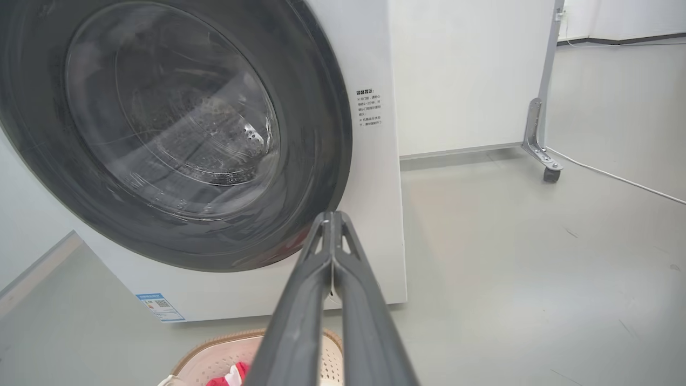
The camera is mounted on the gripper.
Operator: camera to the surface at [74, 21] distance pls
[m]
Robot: ~0.316 metres
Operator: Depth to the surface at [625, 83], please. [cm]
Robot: ~161.5 centimetres
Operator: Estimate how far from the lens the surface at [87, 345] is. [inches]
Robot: ~26.4 inches
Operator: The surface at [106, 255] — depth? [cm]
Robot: ~51.9 centimetres
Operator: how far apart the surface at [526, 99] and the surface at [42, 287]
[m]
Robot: ~1.904 metres
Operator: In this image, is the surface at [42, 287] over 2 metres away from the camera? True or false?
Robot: false
